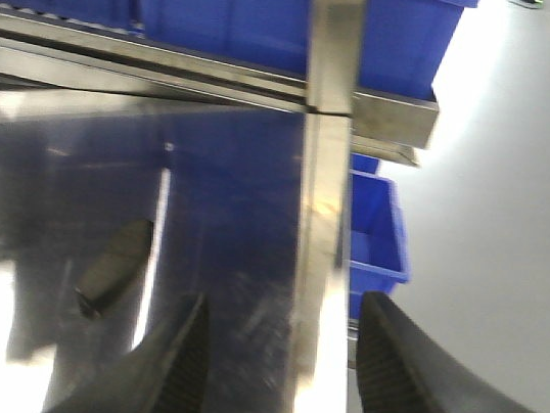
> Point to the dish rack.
No dish rack in this image.
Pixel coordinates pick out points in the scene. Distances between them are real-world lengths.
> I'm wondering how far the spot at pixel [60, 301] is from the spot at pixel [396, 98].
53.2 centimeters.
